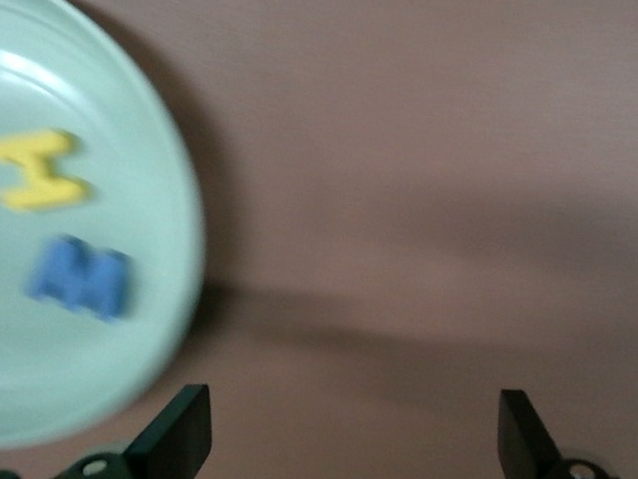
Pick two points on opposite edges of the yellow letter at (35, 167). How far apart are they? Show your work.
Actual size ≈ 3.1 cm
Edges: (25, 133), (48, 207)
Apparent size = sqrt((48 - 25)^2 + (207 - 133)^2) = 77 px
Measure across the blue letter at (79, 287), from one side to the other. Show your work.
Actual size ≈ 2.8 cm
Edges: (72, 310), (92, 249)
Apparent size = sqrt((92 - 72)^2 + (310 - 249)^2) = 64 px
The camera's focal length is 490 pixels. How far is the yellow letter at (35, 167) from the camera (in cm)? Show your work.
Depth = focal length * actual size / apparent size = 490 * 3.1 / 77 = 19.7 cm
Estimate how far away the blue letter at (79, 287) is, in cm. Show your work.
Depth = focal length * actual size / apparent size = 490 * 2.8 / 64 = 21.4 cm
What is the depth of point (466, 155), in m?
0.221
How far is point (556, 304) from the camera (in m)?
0.239
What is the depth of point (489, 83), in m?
0.215
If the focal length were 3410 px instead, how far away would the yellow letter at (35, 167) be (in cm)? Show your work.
Depth = focal length * actual size / apparent size = 3410 * 3.1 / 77 = 137.3 cm
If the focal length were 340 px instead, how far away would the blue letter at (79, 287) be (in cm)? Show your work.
Depth = focal length * actual size / apparent size = 340 * 2.8 / 64 = 14.9 cm
